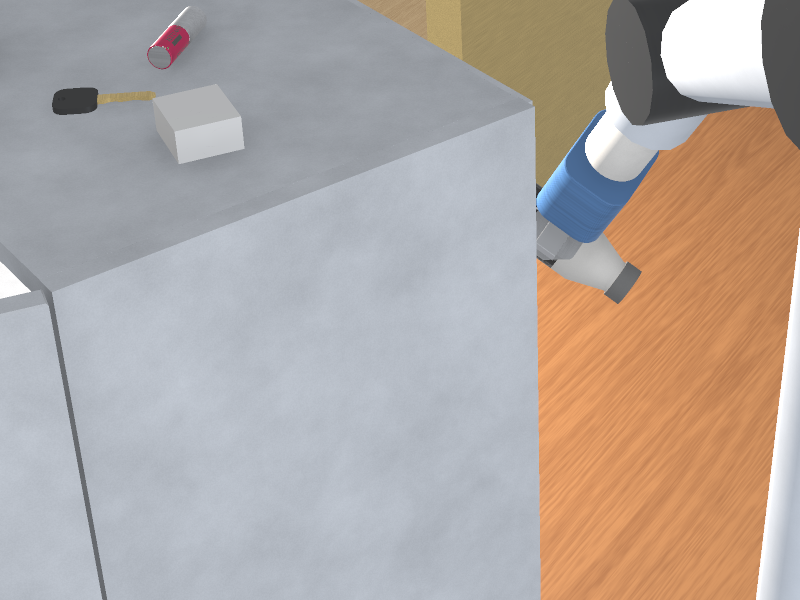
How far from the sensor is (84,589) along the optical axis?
91.0cm

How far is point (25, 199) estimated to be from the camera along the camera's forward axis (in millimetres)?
900

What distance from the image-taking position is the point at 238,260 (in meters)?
0.88

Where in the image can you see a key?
(91, 99)

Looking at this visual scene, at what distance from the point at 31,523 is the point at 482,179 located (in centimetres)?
27.8

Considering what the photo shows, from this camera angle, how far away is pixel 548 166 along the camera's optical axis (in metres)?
3.42

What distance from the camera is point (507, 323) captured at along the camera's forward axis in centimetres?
101.0

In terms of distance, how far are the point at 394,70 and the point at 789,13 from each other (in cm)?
24.1

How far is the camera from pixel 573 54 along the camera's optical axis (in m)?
3.38

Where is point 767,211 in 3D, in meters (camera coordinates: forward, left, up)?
(2.108, -0.408, 0.098)

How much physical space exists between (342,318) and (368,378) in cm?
4.4

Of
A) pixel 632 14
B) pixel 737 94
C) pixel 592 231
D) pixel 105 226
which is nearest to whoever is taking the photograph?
pixel 105 226

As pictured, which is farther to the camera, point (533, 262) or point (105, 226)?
point (533, 262)

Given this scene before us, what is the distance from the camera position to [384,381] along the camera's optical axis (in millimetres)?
975

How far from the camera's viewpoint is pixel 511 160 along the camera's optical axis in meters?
0.96

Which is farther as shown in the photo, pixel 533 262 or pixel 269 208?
pixel 533 262

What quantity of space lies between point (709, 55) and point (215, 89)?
280 mm

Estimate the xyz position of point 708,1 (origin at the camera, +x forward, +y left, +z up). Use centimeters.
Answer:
(111.0, -18.0, 17.5)
